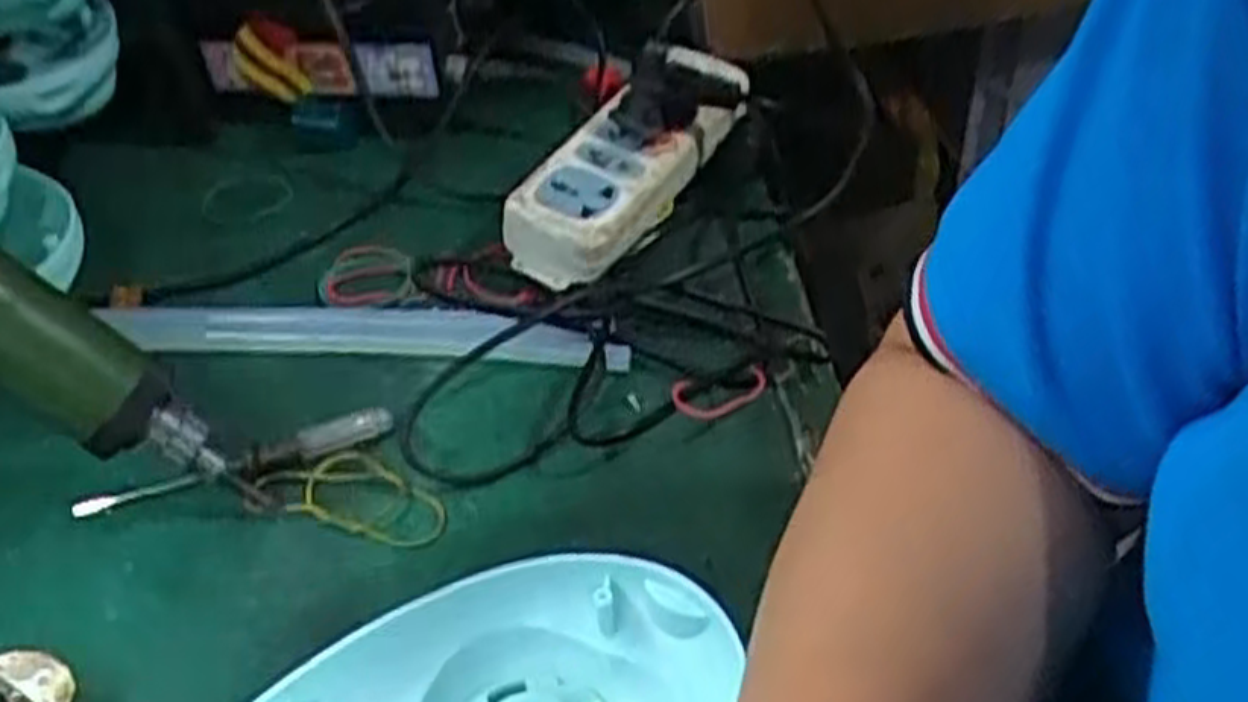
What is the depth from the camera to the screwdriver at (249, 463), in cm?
50.3
